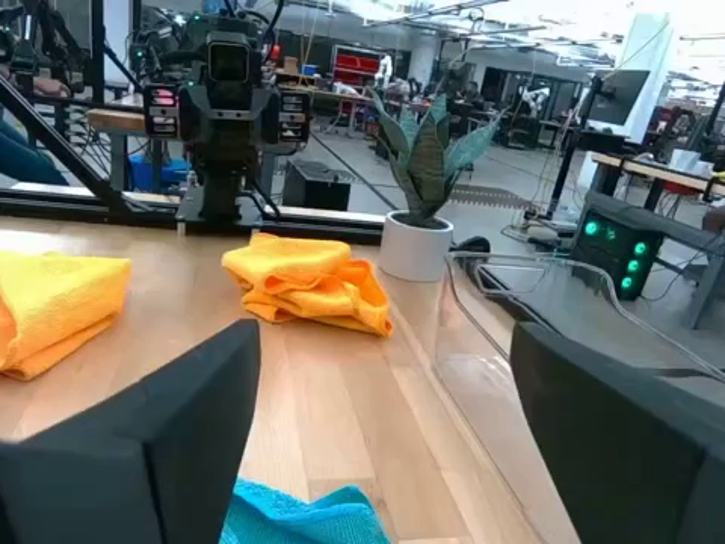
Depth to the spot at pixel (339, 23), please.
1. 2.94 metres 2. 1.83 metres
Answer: 1
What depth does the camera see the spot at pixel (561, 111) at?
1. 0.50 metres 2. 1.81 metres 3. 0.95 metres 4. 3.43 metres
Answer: 4
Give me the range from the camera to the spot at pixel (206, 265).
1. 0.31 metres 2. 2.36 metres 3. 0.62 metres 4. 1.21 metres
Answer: 3
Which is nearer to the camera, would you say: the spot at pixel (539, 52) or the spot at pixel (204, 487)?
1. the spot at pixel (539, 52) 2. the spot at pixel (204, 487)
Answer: 2
